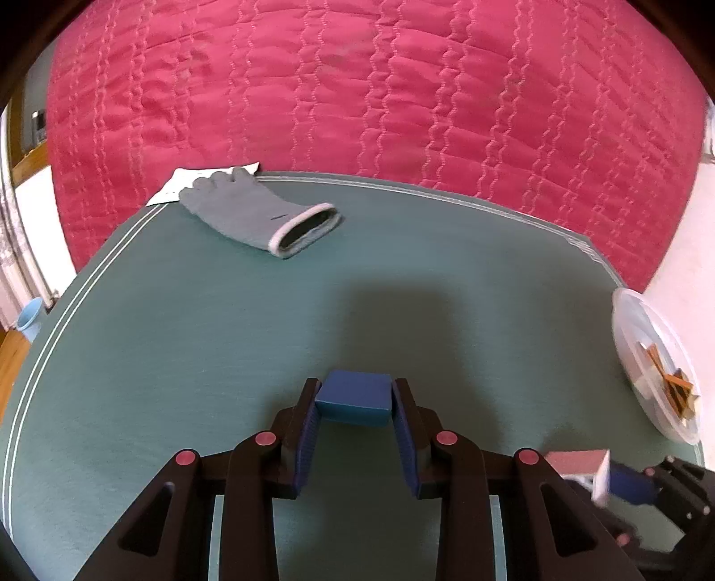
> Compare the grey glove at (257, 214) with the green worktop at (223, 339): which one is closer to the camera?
the green worktop
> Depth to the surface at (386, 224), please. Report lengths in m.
about 0.276 metres
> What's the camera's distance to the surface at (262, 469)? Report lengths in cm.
about 6.6 centimetres
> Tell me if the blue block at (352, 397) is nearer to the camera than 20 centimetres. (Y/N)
Y
